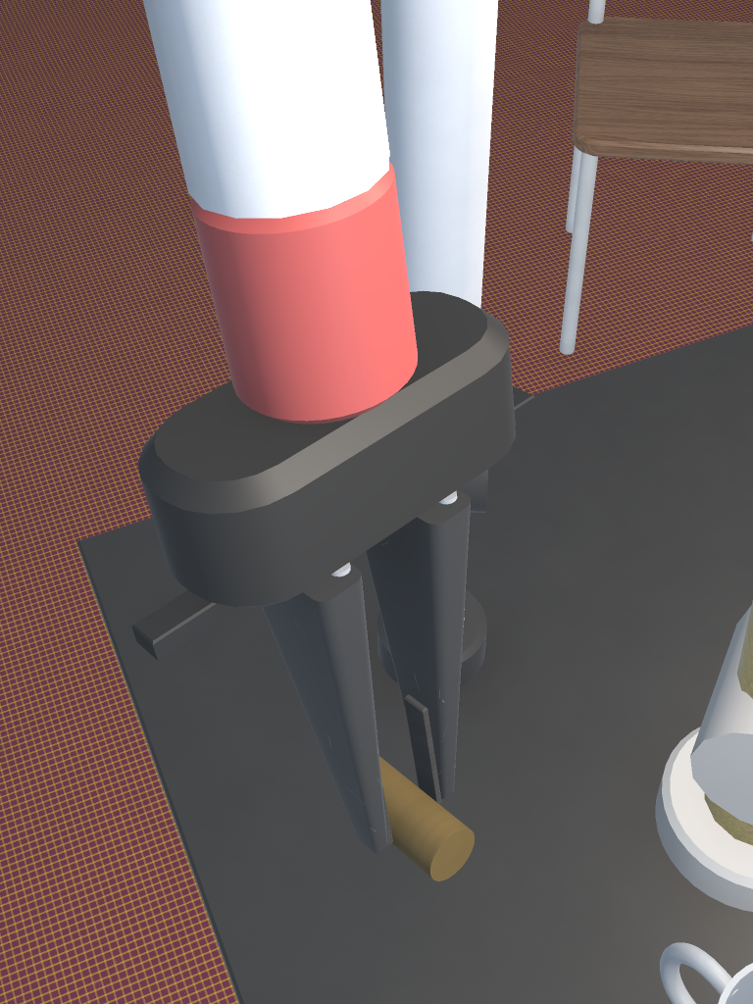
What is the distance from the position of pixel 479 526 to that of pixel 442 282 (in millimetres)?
387

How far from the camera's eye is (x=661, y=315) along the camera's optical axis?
2465 mm

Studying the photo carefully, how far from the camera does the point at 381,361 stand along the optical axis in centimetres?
26.6

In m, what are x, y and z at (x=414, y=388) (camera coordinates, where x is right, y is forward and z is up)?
(0.008, 0.281, 0.025)

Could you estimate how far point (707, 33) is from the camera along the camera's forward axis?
227.0cm

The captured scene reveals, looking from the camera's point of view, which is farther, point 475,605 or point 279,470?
point 475,605

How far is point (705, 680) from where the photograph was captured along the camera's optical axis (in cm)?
82.0

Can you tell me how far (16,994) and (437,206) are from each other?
4.653ft

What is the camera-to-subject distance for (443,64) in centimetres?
44.4

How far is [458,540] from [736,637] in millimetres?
410

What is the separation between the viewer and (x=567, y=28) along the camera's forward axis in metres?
3.211

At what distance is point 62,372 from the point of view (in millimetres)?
2394

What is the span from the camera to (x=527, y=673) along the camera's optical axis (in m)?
0.827

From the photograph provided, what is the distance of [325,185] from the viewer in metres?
0.238

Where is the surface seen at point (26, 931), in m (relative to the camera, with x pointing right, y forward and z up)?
(-0.458, 1.668, -0.564)

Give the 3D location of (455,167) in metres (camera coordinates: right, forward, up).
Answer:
(0.030, 0.488, 0.129)

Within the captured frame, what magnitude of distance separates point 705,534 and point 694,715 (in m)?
0.152

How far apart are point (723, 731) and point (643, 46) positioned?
1886 millimetres

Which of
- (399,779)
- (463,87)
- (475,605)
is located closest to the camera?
(399,779)

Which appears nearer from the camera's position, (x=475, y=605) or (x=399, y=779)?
(x=399, y=779)

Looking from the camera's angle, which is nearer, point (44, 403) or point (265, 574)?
point (265, 574)

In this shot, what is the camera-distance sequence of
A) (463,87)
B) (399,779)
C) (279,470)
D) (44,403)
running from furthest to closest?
(44,403), (463,87), (399,779), (279,470)

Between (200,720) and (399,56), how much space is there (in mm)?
482
